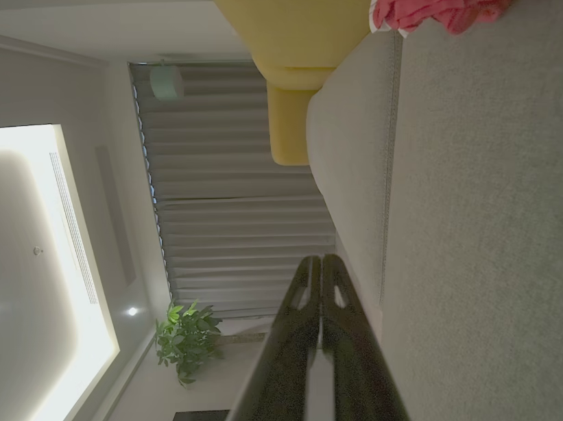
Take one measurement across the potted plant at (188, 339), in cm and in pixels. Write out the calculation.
True size ≈ 62.5 cm
Edge pixels: (167, 319), (210, 359)
Apparent size = √((210 - 167)² + (359 - 319)²) = 59 px
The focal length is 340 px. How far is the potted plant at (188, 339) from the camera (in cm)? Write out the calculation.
Distance from the camera = focal length · true size / apparent size = 340 · 62.5 / 59 = 360.2 cm
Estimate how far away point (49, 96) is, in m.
2.529
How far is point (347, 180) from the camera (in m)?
0.743
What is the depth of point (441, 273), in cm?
24.7
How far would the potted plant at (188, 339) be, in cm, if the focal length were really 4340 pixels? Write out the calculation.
Distance from the camera = focal length · true size / apparent size = 4340 · 62.5 / 59 = 4597.5 cm
